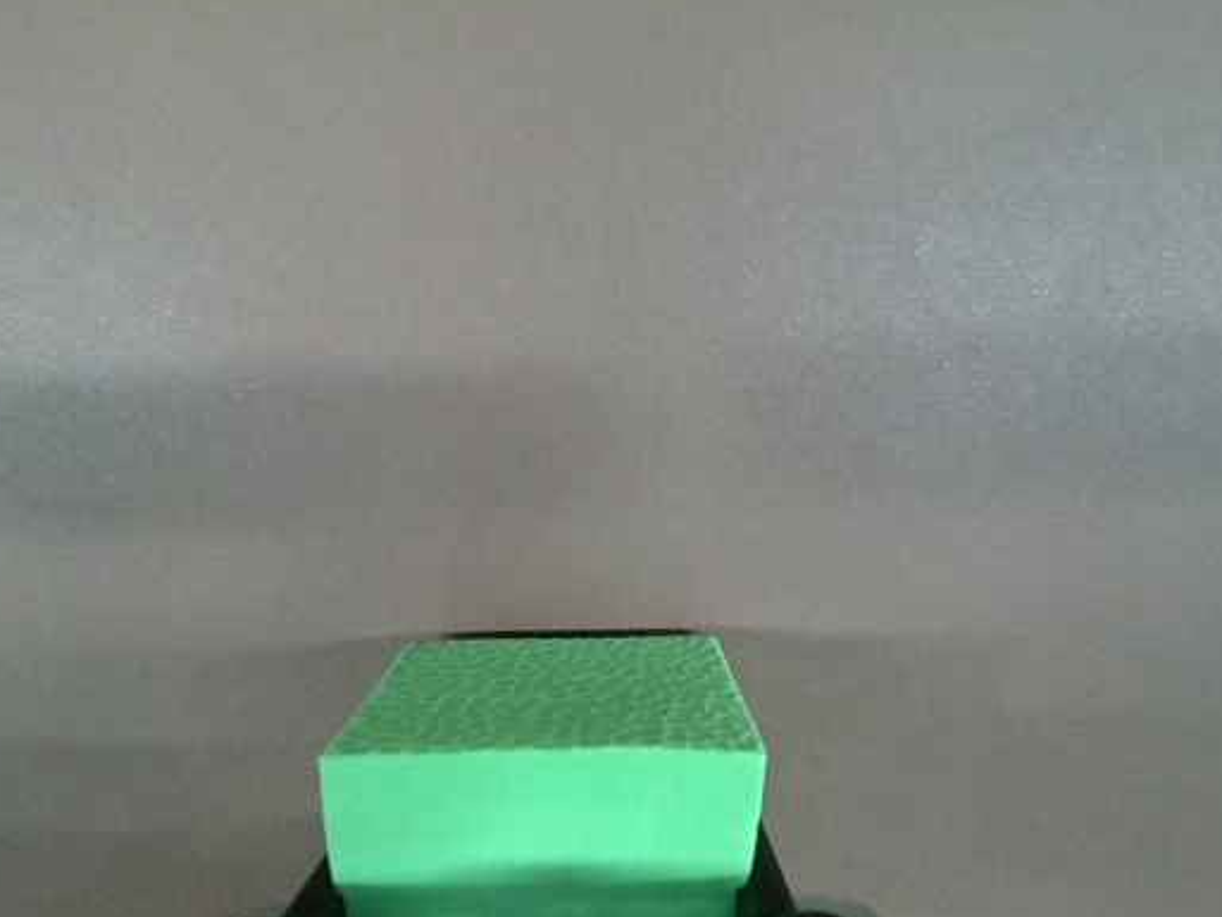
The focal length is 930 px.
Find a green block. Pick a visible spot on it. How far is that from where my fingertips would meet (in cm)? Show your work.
Where the fingertips would meet: at (554, 846), depth: about 16.4 cm
Green block: at (544, 803), depth: about 12.2 cm
Forward = object depth - fingertip depth = 12.2 - 16.4 = -4.2 cm
Right of the fingertips: about 0.1 cm
Down from the fingertips: about -2.1 cm
Straight-line distance = sqrt(forward^2 + right^2 + down^2) = sqrt((-4.2)^2 + 0.1^2 + (-2.1)^2) = 4.7 cm
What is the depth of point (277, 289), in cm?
17.9
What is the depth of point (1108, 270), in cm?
17.8
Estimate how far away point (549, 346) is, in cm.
18.1
